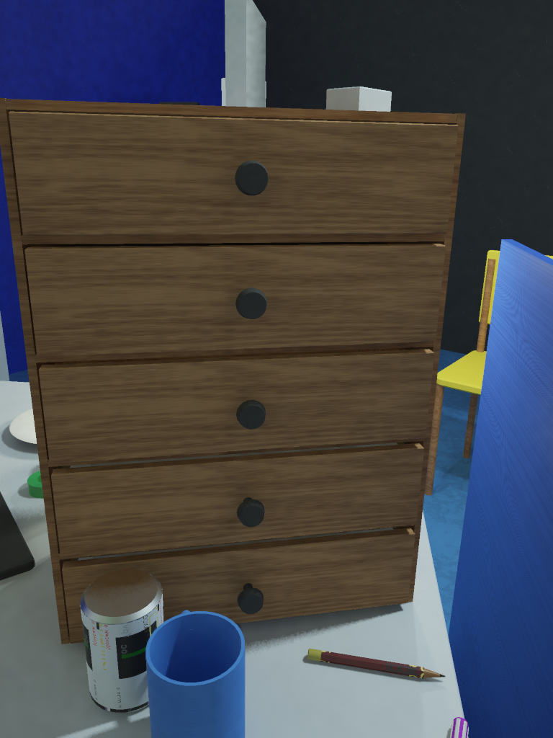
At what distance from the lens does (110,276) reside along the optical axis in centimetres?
52.2

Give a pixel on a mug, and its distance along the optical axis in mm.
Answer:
(196, 660), 561 mm

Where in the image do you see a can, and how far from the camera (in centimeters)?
(120,636), 53.4 centimeters

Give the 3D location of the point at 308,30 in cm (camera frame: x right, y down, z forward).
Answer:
(21.1, -222.2, 399.5)

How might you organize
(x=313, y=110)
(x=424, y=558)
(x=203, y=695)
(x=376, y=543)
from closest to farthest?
(x=203, y=695) < (x=313, y=110) < (x=376, y=543) < (x=424, y=558)

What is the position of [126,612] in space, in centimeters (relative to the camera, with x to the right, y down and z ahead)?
(-13.3, 21.5, 53.7)

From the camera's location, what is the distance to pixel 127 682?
55.2 cm

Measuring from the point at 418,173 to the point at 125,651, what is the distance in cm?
50.0

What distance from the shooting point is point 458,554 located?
6.227 feet

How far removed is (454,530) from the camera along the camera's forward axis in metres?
2.020

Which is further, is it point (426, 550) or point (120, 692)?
point (426, 550)

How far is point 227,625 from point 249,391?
0.688ft

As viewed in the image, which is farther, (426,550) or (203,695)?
(426,550)

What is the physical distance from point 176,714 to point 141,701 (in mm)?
103

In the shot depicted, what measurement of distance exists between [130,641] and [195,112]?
0.460 meters

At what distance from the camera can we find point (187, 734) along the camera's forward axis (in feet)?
1.591

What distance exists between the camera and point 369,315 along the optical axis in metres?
0.578

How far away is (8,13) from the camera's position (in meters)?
2.983

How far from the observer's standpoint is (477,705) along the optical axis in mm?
1176
